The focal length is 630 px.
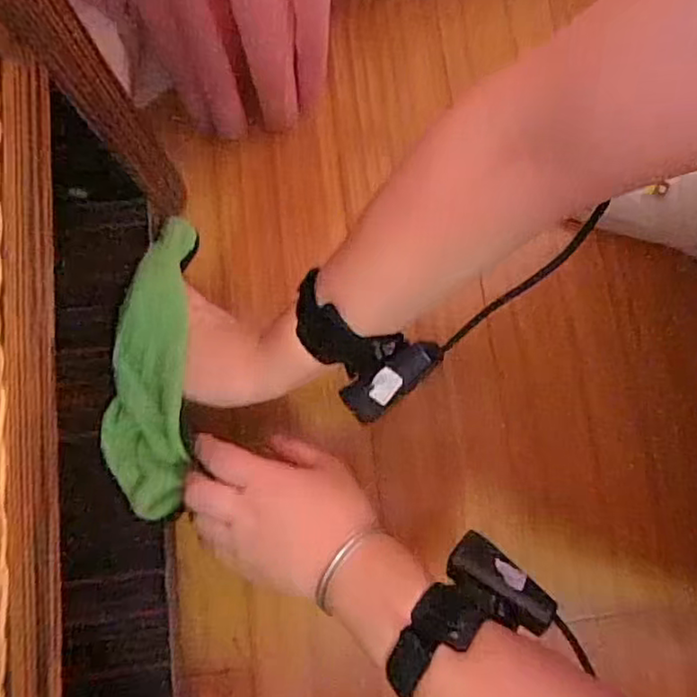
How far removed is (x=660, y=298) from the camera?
0.609 meters

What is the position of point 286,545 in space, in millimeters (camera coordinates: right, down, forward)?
(-37, 122, 392)

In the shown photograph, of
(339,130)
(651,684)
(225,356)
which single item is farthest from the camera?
(339,130)

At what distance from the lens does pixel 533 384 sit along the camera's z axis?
2.138 feet

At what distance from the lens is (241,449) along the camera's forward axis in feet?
1.372

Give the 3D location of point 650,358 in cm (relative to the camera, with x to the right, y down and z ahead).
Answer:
(30.7, 1.1, 62.0)

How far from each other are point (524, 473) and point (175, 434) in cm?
36.5

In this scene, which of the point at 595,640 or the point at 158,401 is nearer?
the point at 158,401

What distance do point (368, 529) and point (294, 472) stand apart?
0.060 metres

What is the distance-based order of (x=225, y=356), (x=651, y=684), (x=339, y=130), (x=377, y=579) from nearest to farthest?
(x=377, y=579) → (x=225, y=356) → (x=651, y=684) → (x=339, y=130)

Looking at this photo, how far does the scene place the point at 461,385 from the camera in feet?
2.183

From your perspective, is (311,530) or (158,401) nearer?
(311,530)

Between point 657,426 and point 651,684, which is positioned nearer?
point 651,684

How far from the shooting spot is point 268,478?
0.408m

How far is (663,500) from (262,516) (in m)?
0.414

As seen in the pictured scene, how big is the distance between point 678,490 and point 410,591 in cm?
36.6

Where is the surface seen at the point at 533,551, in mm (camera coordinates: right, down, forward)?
(182, 200, 609)

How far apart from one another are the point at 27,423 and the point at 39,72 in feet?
0.605

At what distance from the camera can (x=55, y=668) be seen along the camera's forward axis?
0.962ft

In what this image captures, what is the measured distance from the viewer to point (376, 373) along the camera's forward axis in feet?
1.357

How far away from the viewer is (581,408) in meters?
0.639

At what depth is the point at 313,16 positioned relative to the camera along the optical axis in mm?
575

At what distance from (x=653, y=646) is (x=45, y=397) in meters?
0.530
